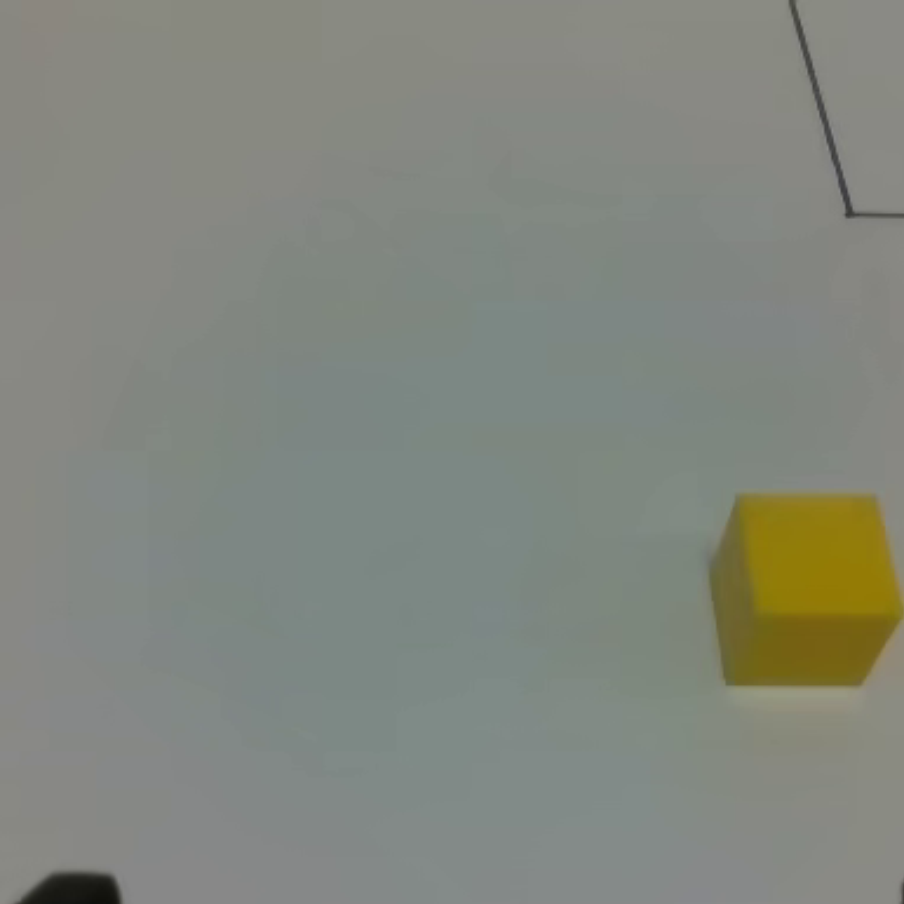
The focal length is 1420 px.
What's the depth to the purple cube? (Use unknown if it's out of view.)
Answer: unknown
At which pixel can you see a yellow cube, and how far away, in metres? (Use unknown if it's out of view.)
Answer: (806, 588), 0.368 metres
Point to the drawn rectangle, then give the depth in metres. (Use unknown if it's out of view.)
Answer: (851, 214), 0.513 metres
